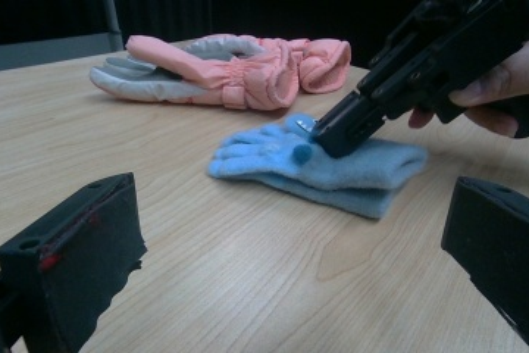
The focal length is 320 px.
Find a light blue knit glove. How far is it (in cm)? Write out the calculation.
Pixel: (269, 155)
Opposite edges: (230, 138), (403, 183)
Size in pixels = √((403 - 230)² + (183 - 138)²) = 179 px
Actual size ≈ 12.8 cm
Distance = focal length · actual size / size in pixels = 320 · 12.8 / 179 = 22.9 cm
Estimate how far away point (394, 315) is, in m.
0.14
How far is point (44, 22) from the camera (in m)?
0.93
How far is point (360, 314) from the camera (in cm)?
14.4
